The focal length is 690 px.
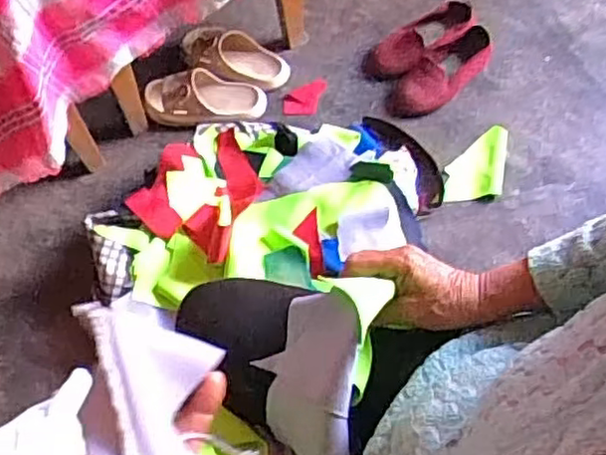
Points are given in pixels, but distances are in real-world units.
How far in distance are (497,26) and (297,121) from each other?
43.2cm

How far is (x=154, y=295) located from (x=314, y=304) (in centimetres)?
51.0

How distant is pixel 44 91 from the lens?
0.904 metres

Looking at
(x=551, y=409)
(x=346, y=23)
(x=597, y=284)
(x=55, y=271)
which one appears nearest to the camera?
(x=551, y=409)

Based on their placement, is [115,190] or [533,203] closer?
[533,203]

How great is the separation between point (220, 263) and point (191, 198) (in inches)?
4.83

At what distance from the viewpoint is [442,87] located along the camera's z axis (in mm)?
1251

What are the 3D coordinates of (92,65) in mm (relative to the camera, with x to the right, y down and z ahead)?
(-289, -222, 946)

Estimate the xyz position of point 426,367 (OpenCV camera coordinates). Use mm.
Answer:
(97, 110, 547)

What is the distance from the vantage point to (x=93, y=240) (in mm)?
1024

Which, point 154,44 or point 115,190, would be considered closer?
point 154,44

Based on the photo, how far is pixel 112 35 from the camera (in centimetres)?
92.4

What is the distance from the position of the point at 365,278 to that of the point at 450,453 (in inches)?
6.61

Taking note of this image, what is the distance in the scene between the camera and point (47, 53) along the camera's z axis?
0.896 m

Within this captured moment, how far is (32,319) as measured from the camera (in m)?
1.070

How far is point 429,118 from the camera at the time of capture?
1.233m

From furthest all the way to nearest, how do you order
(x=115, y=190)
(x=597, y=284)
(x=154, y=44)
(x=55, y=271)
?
(x=115, y=190) → (x=55, y=271) → (x=154, y=44) → (x=597, y=284)

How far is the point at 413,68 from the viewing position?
50.04 inches

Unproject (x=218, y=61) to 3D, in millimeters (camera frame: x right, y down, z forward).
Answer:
(-156, -306, 1274)

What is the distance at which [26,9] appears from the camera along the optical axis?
839 millimetres

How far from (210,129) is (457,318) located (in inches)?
28.17

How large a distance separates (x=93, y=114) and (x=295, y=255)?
541mm

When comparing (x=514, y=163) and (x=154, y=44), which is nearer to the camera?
(x=154, y=44)
